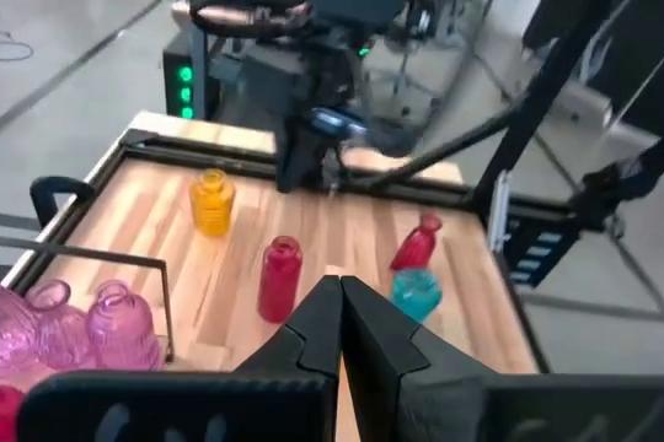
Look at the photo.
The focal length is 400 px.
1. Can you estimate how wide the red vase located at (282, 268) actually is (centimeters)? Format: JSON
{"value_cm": 4.8}
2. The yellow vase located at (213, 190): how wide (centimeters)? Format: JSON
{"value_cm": 6.6}
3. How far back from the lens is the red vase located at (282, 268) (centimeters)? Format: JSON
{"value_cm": 49.5}
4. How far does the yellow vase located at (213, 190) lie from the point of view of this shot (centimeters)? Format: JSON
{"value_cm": 62.6}
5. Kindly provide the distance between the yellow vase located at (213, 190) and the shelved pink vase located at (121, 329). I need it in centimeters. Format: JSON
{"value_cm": 29.9}
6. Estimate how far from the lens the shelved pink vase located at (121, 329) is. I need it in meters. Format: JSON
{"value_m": 0.370}
